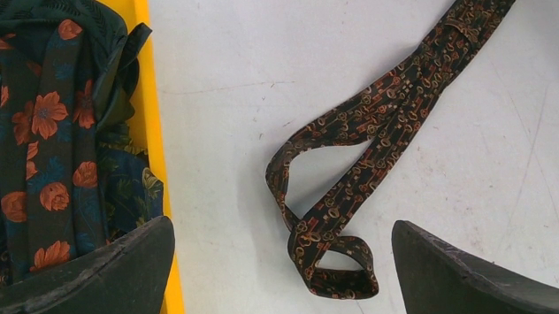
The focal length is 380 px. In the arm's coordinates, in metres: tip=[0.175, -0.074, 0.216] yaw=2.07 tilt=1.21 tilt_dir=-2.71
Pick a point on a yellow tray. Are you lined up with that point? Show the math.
Yellow tray: at (127, 2)
Going straight down, the gripper lands at: (242, 276)
Gap right in the picture ≈ -0.117 m
Gap up in the picture ≈ 0.239 m
Picture right, in the arm's axes = (cos(yaw), sin(yaw)) = (cos(2.07), sin(2.07)) = (-0.479, 0.878)
Picture up, in the arm's axes = (-sin(yaw), cos(yaw)) = (-0.878, -0.479)
Move = gap right * picture right + gap up * picture up = -0.117 * (-0.479, 0.878) + 0.239 * (-0.878, -0.479) = (-0.154, -0.217) m
Target = tip + move = (0.175, -0.074) + (-0.154, -0.217) = (0.021, -0.291) m
Length of the move = sqrt((-0.154)^2 + (-0.217)^2) = 0.266 m
Lined up (within 0.02 m)? 0.266 >= 0.02, so no
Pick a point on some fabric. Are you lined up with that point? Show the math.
Fabric: at (383, 115)
Going straight down, the gripper lands at: (242, 276)
Gap right in the picture ≈ 0.150 m
Gap up in the picture ≈ 0.175 m
Picture right, in the arm's axes = (cos(yaw), sin(yaw)) = (cos(2.07), sin(2.07)) = (-0.479, 0.878)
Picture up, in the arm's axes = (-sin(yaw), cos(yaw)) = (-0.878, -0.479)
Move = gap right * picture right + gap up * picture up = 0.150 * (-0.479, 0.878) + 0.175 * (-0.878, -0.479) = (-0.225, 0.048) m
Target = tip + move = (0.175, -0.074) + (-0.225, 0.048) = (-0.050, -0.026) m
Length of the move = sqrt((-0.225)^2 + 0.048^2) = 0.230 m
Lined up (within 0.02 m)? 0.230 >= 0.02, so no
